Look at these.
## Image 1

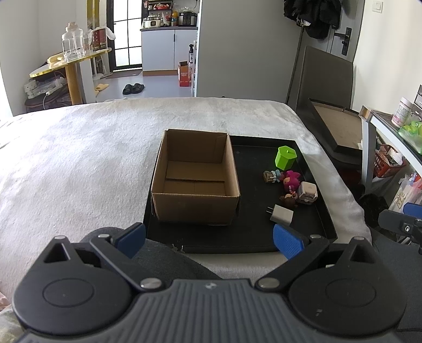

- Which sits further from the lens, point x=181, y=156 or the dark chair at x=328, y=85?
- The dark chair at x=328, y=85
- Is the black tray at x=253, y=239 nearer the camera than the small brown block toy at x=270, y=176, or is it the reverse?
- The black tray
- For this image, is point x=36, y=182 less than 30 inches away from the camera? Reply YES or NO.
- YES
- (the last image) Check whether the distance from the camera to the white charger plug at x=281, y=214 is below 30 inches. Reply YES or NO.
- YES
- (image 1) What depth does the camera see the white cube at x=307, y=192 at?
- Around 17.2 inches
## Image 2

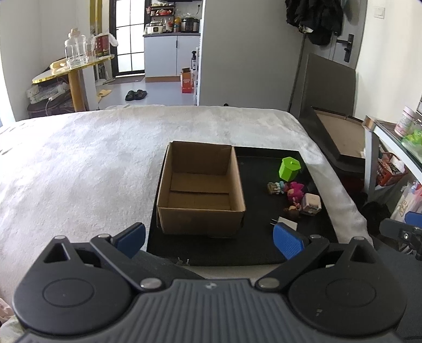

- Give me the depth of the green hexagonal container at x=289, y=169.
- Around 20.3 inches
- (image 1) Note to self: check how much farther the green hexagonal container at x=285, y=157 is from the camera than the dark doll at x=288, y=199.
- Around 3.1 inches
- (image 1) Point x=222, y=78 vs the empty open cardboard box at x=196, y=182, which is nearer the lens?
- The empty open cardboard box at x=196, y=182
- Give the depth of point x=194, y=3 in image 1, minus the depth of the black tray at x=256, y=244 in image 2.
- 75.1 inches
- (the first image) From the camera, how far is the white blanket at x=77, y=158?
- Around 20.9 inches
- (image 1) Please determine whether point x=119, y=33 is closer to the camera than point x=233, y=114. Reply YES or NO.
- NO
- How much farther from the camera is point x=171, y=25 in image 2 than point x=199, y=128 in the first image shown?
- 67.0 inches
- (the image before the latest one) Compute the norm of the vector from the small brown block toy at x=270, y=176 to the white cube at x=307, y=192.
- Around 4.2 inches
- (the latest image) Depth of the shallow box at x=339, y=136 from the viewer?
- Around 30.6 inches
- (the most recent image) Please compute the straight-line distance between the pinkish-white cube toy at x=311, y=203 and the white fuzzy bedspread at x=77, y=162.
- Around 27.4 inches
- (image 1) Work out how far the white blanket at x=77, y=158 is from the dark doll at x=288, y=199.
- Around 24.2 inches
